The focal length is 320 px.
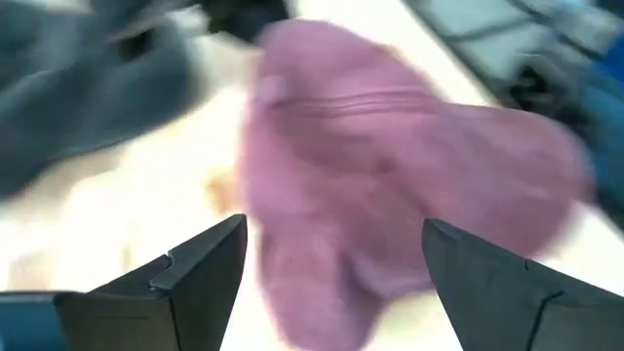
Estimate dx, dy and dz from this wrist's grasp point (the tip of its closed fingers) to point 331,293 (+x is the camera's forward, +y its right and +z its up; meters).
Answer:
(0.051, -0.002, -0.040)

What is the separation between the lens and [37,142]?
0.23 m

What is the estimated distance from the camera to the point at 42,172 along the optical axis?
0.817 feet

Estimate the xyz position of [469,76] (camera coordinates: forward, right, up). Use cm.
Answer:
(30.4, 15.0, 9.8)

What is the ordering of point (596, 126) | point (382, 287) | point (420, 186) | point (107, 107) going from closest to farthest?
point (382, 287) < point (420, 186) < point (596, 126) < point (107, 107)

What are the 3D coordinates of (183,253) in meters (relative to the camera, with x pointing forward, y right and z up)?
(0.075, -0.031, -0.018)

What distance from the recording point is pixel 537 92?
242 millimetres

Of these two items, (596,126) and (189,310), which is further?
(596,126)

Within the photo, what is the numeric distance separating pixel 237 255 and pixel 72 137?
238 mm

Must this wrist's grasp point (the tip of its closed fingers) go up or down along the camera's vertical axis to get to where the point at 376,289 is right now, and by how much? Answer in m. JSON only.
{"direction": "down", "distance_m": 0.041}

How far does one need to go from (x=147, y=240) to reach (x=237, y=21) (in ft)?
0.54

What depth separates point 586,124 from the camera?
0.747ft

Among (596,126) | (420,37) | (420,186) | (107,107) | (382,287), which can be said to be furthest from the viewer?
(420,37)

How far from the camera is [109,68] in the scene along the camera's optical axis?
26.0cm

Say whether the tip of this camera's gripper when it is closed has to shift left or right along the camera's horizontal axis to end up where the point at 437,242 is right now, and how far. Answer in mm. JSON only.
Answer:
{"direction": "right", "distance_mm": 28}

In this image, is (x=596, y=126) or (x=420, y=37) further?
(x=420, y=37)

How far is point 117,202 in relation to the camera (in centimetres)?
23.8

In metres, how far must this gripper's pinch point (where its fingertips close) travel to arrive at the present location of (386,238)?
0.07

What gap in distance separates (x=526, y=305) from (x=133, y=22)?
1.096 ft

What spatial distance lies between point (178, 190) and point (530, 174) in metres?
0.25

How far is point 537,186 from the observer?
0.21 metres

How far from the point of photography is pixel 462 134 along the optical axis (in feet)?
0.69

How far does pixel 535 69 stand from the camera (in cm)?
24.0

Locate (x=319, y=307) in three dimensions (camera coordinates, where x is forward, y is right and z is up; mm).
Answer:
(162, 3, -67)

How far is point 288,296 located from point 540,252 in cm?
16.5

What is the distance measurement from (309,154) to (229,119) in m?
0.12

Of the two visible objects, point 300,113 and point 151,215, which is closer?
point 300,113
